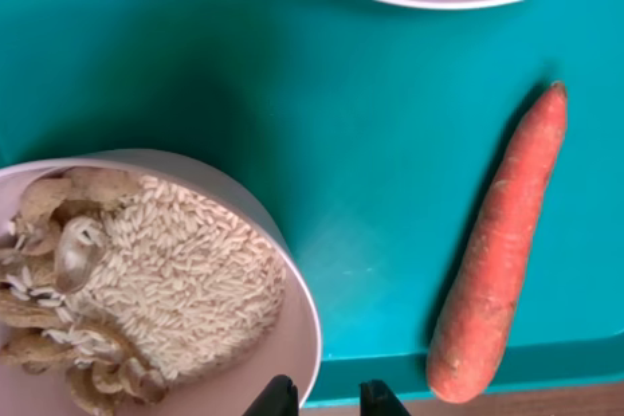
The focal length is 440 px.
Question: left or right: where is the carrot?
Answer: right

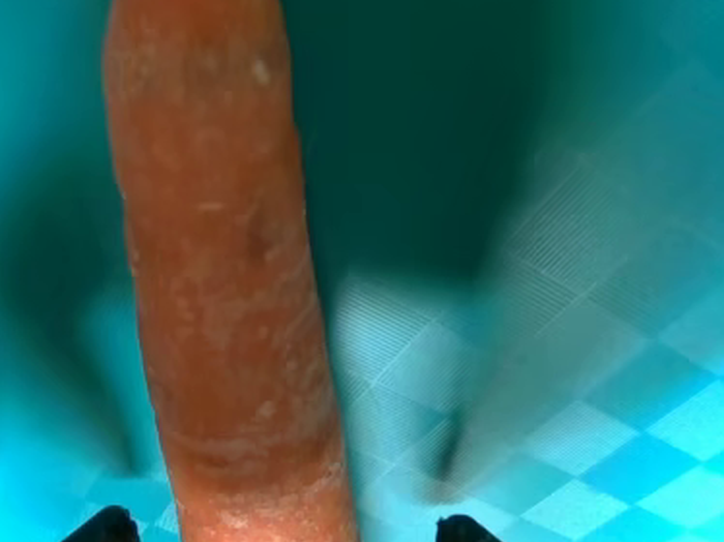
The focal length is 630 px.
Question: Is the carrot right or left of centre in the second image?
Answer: left

